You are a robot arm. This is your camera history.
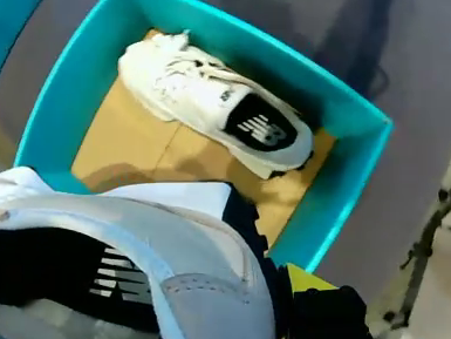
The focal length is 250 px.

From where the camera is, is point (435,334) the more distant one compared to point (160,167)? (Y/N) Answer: Y
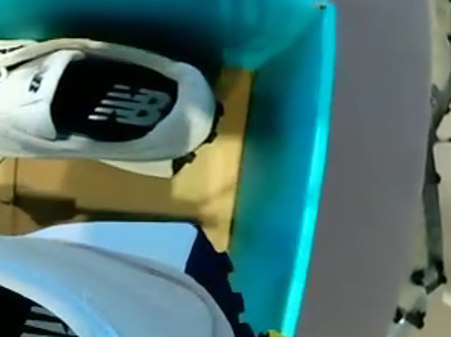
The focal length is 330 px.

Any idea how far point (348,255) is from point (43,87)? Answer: About 330 millimeters, straight-line.
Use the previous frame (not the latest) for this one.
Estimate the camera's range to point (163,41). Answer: 281 millimeters from the camera.
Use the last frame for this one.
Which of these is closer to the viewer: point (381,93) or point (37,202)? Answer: Closer: point (37,202)
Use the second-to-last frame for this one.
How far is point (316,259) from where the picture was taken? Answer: It's about 217 millimeters away.
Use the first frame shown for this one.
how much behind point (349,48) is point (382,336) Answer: Point (382,336) is 725 millimeters farther back.
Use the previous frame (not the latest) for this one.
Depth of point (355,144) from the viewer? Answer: That's 267 millimeters.
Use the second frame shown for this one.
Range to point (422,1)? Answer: I'd estimate 351 millimeters.
